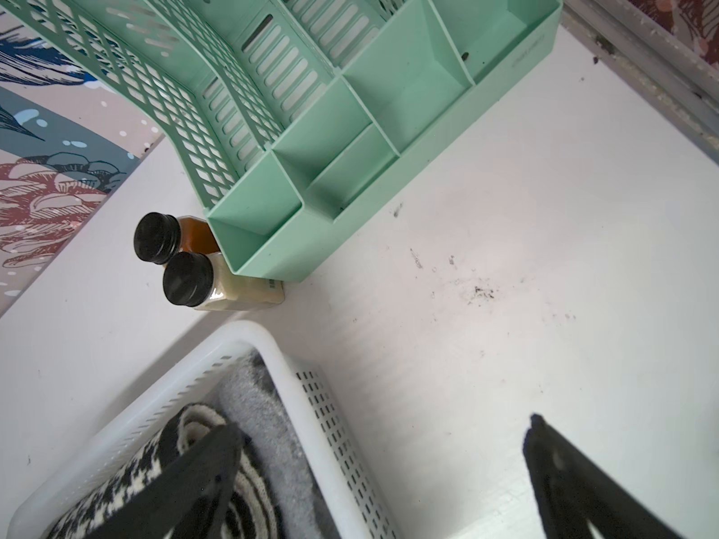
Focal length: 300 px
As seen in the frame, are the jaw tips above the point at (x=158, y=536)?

yes

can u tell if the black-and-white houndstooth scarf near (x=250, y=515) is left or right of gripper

left

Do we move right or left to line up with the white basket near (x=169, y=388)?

left

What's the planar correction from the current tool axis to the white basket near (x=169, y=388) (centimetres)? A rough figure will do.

left 17 cm, then down 10 cm

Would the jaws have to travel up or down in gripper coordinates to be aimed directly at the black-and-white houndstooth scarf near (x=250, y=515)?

down

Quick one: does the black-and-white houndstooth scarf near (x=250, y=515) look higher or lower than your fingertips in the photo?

lower

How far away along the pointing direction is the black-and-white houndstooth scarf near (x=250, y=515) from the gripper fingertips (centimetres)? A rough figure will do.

6 cm

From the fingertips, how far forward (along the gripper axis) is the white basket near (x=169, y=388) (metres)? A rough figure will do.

0.11 m

